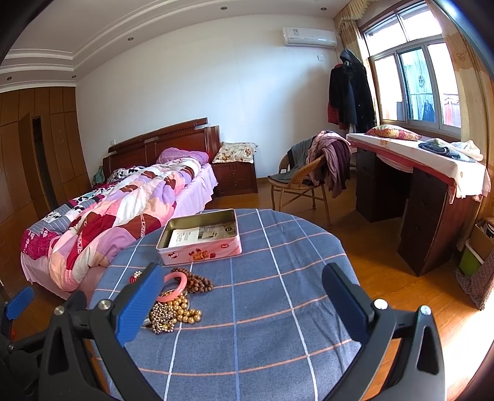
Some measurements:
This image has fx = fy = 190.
the tin at column 201, row 251 - width (inches)	8.5
